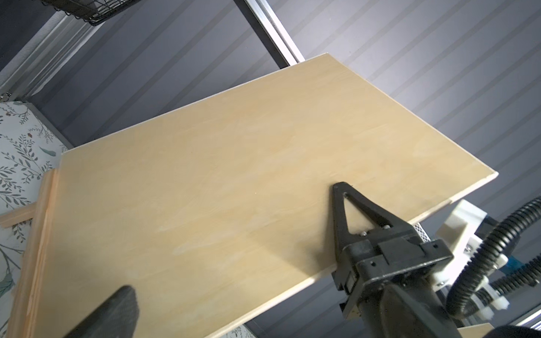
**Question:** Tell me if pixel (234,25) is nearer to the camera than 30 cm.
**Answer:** No

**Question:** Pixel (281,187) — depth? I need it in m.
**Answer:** ~0.264 m

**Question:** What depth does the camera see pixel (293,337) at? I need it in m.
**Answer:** ~0.697 m

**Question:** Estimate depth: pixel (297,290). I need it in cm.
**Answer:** ~20.4 cm

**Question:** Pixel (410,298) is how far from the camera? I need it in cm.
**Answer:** ~8.9 cm

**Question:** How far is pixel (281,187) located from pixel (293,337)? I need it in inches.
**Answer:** ~23.4 in

